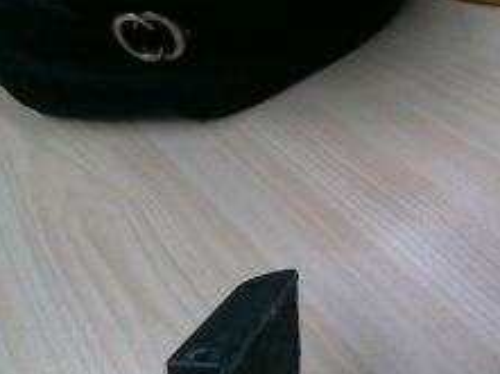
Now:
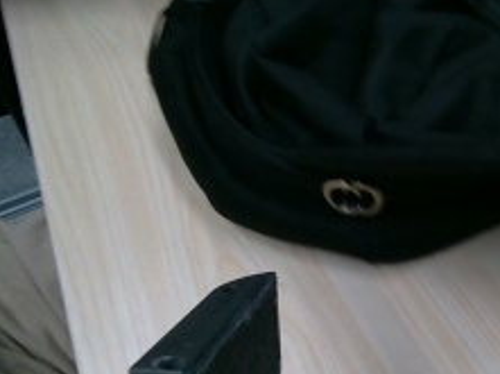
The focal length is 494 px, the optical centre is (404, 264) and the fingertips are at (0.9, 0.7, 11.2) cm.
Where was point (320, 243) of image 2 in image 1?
[138, 110]
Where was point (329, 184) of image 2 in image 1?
[118, 22]
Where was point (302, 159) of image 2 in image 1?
out of view
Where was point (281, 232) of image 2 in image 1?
[93, 106]
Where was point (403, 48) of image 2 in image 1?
out of view
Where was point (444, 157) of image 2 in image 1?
out of view
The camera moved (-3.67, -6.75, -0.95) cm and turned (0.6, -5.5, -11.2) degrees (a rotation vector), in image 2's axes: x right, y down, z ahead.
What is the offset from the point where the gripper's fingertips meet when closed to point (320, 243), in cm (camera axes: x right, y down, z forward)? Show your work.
In image 1: (138, 110)
Lens distortion: small
With the camera's turn undone = (138, 110) rotated by (-0.6, 5.5, 11.2) degrees = (229, 80)
Parallax in y = 80 - 243 = -163 px
Pixels from centre = 80 - 264 = -184 px
Depth = (focal length * move down - pixels from centre * move ahead) / parallax = (494 * (-6.75) - (-184) * (-0.95)) / (-163) = (-3334.5 - 174.8) / (-163) = -3509.3 / (-163) = 21.5 cm
Right of the camera = (x - centre x) * depth / focal length = (320 - 404) * 21.5 / 494 = -3.7 cm
Down from the camera = (y - centre y) * depth / focal length = (243 - 264) * 21.5 / 494 = -0.9 cm
Offset = (right, down, depth) - fingertips = (-3.7, -0.9, 21.5) - (0.9, 0.7, 11.2) = (-4.6, -1.6, 10.3) cm
Between the fingers? no
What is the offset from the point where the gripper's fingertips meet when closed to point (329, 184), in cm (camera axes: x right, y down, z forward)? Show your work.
In image 1: (118, 22)
Lens distortion: small
With the camera's turn undone = (118, 22) rotated by (-0.6, 5.5, 11.2) degrees = (227, -5)
Parallax in y = -5 - 184 = -189 px
Pixels from centre = -5 - 264 = -269 px
Depth = (focal length * move down - pixels from centre * move ahead) / parallax = (494 * (-6.75) - (-269) * (-0.95)) / (-189) = (-3334.5 - 255.55) / (-189) = -3590.05 / (-189) = 19.0 cm
Right of the camera = (x - centre x) * depth / focal length = (329 - 404) * 19.0 / 494 = -2.9 cm
Down from the camera = (y - centre y) * depth / focal length = (184 - 264) * 19.0 / 494 = -3.1 cm
Offset = (right, down, depth) - fingertips = (-2.9, -3.1, 19.0) - (0.9, 0.7, 11.2) = (-3.8, -3.8, 7.8) cm
Between the fingers? no
